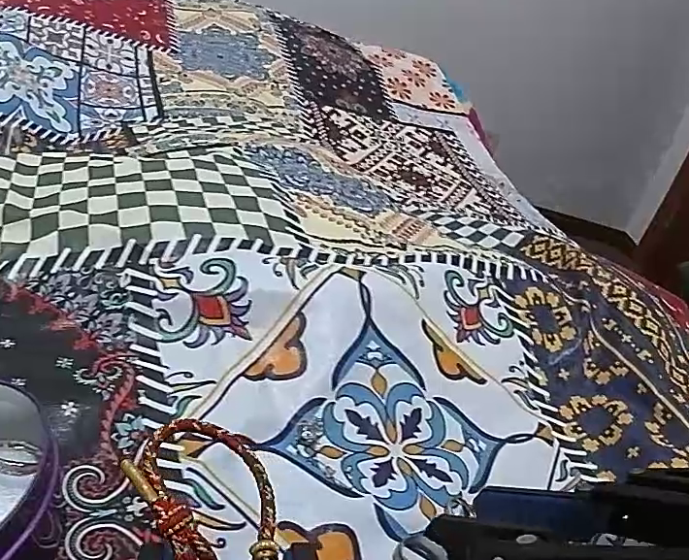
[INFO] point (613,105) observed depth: 194.8 cm
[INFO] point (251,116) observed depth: 60.9 cm
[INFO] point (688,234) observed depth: 197.1 cm
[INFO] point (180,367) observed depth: 23.2 cm
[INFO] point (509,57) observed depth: 173.5 cm
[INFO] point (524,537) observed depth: 17.4 cm
